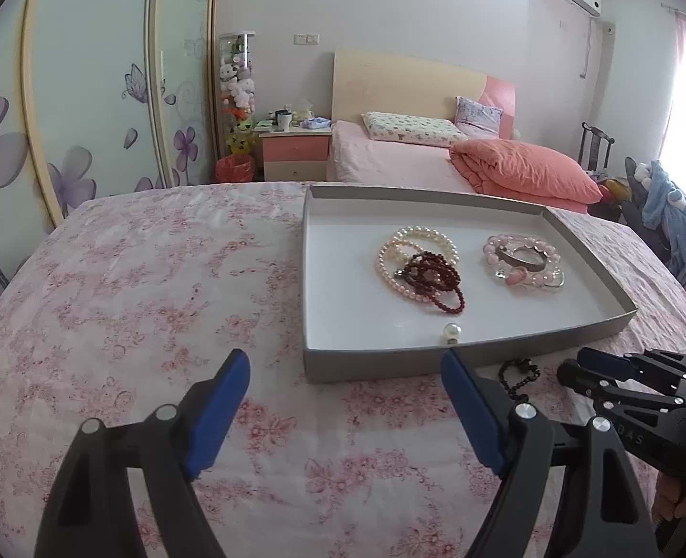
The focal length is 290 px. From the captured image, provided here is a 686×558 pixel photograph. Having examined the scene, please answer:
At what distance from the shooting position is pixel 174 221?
302 mm

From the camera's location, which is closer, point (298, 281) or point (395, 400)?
point (395, 400)

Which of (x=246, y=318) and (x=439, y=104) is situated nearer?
(x=246, y=318)

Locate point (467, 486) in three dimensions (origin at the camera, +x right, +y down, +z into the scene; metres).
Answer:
(0.068, 0.114, 0.121)

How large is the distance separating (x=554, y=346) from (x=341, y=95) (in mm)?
2082

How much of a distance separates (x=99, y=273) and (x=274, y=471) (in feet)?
0.853

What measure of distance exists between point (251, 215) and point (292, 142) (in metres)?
1.628

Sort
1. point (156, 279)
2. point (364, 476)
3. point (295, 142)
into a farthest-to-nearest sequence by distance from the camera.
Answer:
point (295, 142) → point (156, 279) → point (364, 476)

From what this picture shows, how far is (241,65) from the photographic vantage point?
1.446 metres

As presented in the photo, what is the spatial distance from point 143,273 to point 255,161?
179.4 cm

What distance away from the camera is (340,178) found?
49.74 inches

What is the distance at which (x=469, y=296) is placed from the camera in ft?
0.767

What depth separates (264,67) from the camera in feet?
5.333

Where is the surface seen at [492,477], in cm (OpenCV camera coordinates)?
(8.5, 11.4, 12.3)

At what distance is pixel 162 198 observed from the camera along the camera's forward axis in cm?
35.2

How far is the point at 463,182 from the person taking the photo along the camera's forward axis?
1.244 m

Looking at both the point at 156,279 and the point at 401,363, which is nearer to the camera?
the point at 401,363

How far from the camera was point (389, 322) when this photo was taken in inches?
8.24

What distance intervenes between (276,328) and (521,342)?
16.7 cm

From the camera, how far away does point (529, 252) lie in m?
0.296

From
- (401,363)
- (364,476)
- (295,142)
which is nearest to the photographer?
(364,476)

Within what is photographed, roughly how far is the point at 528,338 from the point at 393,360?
9.2 cm

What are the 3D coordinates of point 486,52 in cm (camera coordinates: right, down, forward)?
(111.9, -177.5, 157.9)
